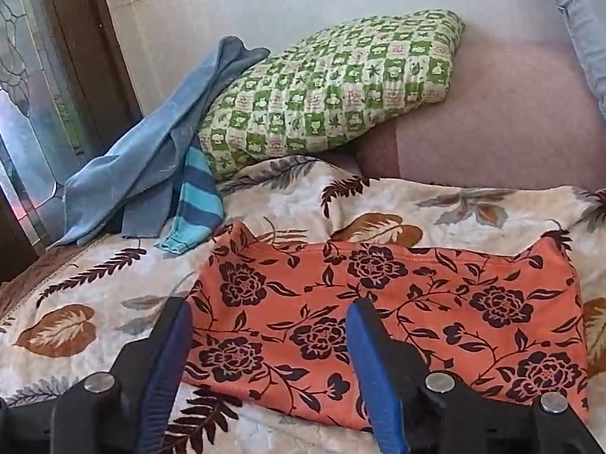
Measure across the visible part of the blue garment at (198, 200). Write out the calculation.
Real size ≈ 9.1 cm
Edge pixels: (179, 194), (223, 208)
Size in pixels = √((223 − 179)² + (208 − 194)²) = 46 px
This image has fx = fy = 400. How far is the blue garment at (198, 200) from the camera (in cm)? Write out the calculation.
Depth = focal length × real size / size in pixels = 400 × 9.1 / 46 = 79.1 cm
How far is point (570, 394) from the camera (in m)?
0.244
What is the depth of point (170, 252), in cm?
67.9
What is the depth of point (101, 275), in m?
0.657
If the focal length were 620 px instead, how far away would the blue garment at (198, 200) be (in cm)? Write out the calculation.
Depth = focal length × real size / size in pixels = 620 × 9.1 / 46 = 122.7 cm
